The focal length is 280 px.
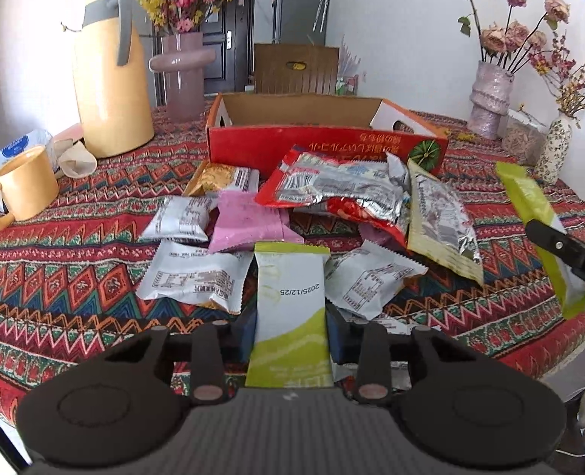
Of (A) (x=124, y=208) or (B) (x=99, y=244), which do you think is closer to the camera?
(B) (x=99, y=244)

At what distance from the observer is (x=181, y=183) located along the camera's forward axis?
0.328 m

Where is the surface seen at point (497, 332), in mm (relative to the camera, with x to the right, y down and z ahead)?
(169, 77, 178)

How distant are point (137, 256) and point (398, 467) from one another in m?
0.250

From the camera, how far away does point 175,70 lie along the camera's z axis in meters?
0.465

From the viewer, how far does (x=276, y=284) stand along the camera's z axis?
133mm

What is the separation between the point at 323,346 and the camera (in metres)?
0.113

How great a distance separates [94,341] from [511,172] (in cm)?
37.1

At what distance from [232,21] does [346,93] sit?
318.0cm

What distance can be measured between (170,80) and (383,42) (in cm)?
157.1

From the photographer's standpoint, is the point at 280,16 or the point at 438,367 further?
the point at 280,16

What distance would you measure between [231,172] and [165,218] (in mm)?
97

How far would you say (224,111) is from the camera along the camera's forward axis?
449 mm

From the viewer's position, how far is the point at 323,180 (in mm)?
245

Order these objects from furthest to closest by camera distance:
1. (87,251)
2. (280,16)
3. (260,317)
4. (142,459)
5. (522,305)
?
(280,16) > (87,251) > (522,305) > (260,317) > (142,459)

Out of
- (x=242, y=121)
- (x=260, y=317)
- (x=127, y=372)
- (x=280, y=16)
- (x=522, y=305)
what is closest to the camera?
(x=127, y=372)

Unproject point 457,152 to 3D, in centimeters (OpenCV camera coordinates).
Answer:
(35.0, -18.2, 50.7)

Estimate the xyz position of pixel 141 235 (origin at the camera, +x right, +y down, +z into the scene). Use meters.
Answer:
(-0.134, -0.002, 0.226)

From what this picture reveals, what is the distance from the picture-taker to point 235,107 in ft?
1.562

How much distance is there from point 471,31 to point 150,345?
1.313 m

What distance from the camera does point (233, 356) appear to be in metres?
0.094

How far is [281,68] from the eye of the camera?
112.8 centimetres

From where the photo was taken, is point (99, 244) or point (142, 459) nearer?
point (142, 459)
